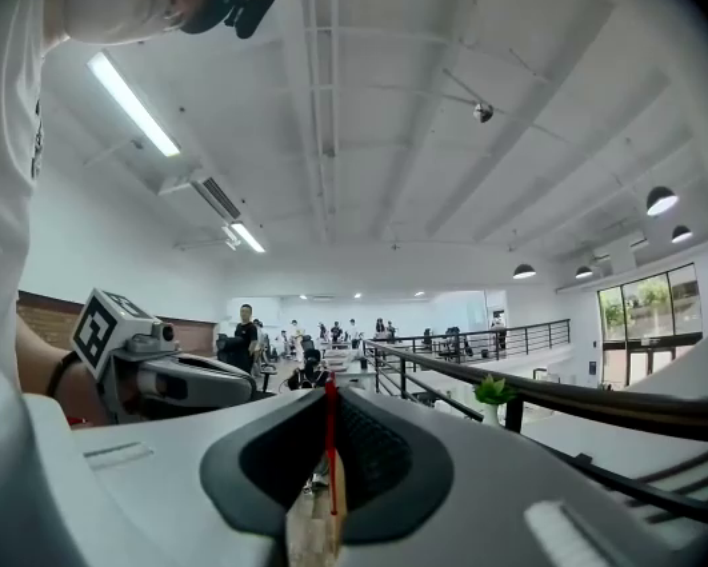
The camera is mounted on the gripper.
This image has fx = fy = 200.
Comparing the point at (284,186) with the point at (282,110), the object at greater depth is the point at (284,186).
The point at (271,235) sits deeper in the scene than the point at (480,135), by 7.8 feet.
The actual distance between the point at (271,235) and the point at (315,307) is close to 7.9 feet.
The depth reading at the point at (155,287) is 9.8 feet.
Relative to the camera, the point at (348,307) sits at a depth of 19.2 feet.
